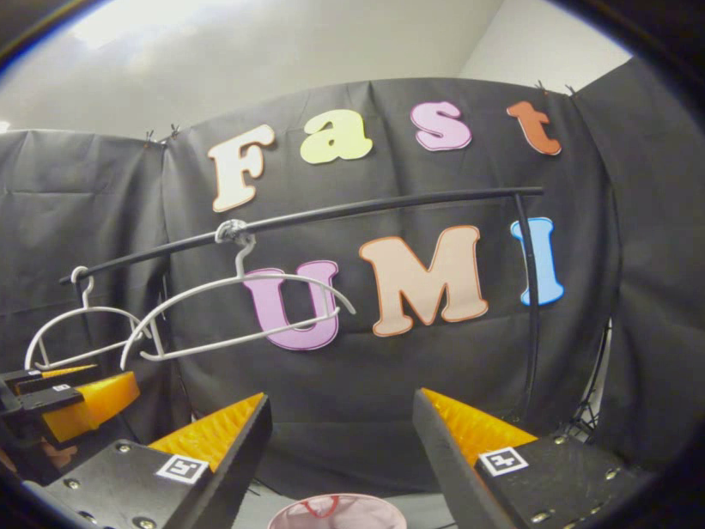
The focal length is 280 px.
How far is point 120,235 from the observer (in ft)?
2.260

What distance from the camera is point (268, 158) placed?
86.6 cm

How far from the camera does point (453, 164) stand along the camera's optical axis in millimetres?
794

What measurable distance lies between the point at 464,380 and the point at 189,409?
3.331 ft

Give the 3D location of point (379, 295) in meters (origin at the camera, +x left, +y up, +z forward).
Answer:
(-0.077, -0.101, 0.779)

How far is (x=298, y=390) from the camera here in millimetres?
784

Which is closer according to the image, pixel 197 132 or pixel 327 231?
pixel 327 231

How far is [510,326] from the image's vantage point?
72.6cm

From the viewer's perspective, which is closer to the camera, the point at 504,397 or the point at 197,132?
the point at 504,397

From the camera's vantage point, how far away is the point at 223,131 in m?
0.903

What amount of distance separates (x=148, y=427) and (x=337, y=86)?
1.640 metres

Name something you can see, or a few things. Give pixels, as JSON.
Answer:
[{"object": "pink hamper", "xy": [337, 524]}]

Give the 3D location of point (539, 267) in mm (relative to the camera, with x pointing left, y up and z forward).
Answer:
(-596, 2, 730)

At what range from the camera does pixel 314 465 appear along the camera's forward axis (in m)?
0.763

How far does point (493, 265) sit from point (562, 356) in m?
0.480

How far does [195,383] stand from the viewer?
0.819 m

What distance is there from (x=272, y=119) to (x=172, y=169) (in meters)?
0.484

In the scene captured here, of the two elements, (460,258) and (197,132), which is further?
(197,132)
